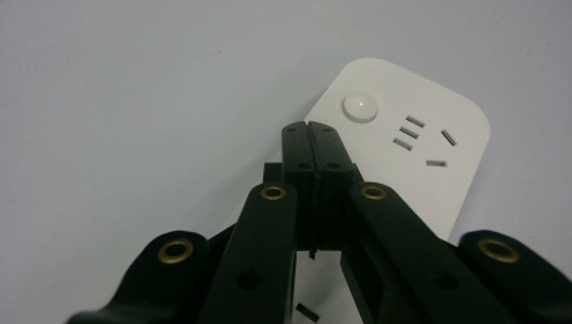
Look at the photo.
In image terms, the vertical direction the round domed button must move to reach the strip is down.
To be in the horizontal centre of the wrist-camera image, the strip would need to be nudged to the left.
